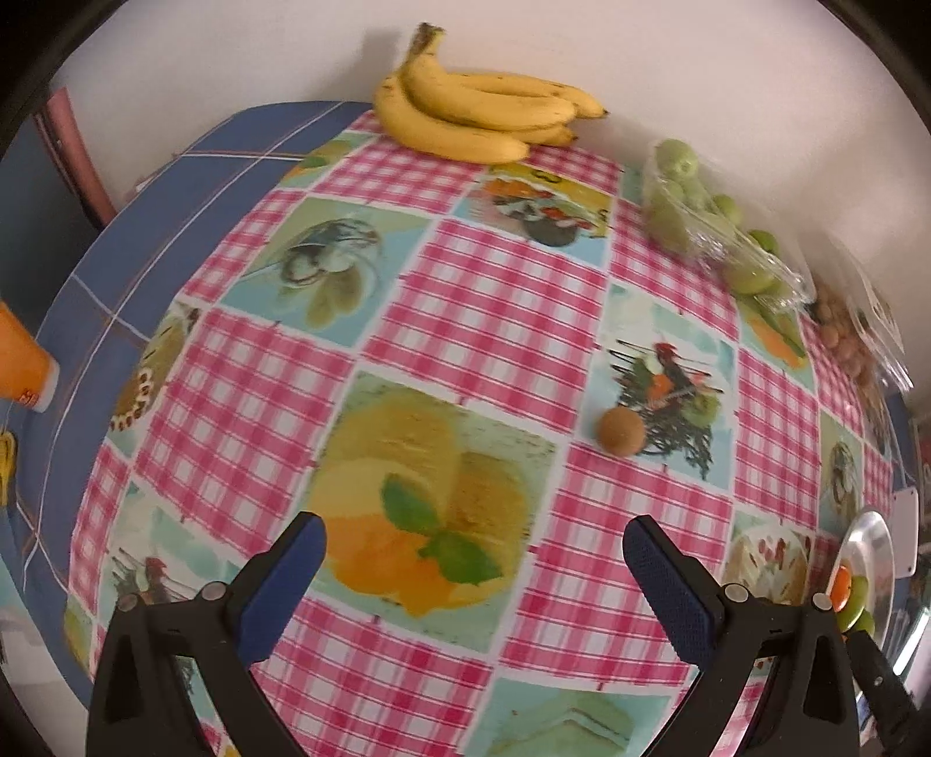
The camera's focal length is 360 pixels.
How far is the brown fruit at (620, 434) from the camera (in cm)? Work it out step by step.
Physical size ≈ 2.5 cm
Endpoints: (620, 406), (620, 456)
Size in pixels = 456 - 406 = 50 px
Depth = focal length × physical size / size in pixels = 360 × 2.5 / 50 = 18.0 cm
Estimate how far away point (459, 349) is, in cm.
19.6
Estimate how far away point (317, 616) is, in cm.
14.0
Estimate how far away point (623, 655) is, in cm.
14.5
